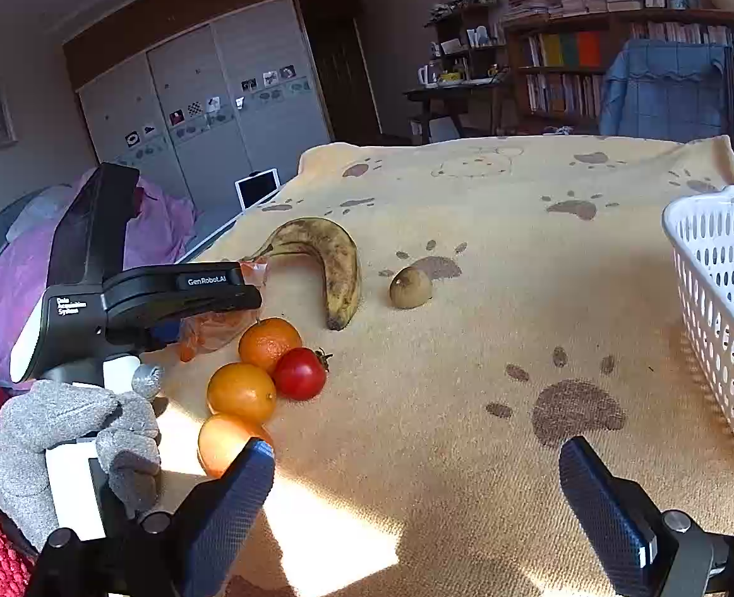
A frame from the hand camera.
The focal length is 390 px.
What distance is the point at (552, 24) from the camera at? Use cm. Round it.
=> 140 centimetres, roughly.
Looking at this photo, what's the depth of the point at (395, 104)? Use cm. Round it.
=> Somewhere near 446 centimetres.
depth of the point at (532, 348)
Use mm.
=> Roughly 199 millimetres.
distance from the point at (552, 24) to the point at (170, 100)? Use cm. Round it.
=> Just about 335 centimetres.
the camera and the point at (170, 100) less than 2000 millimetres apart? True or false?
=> False
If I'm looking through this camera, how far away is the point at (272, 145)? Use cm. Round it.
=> About 361 centimetres from the camera.
